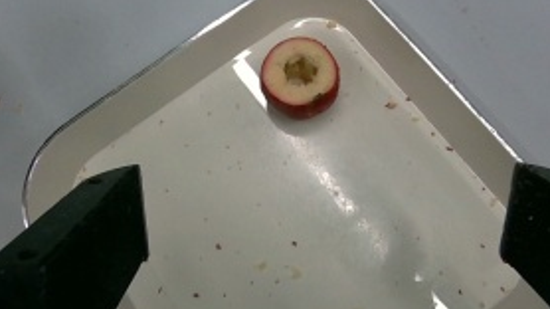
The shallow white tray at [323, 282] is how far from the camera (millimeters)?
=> 152 mm
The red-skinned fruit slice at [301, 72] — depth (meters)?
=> 0.158 m
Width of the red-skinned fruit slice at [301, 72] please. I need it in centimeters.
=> 2.8 cm
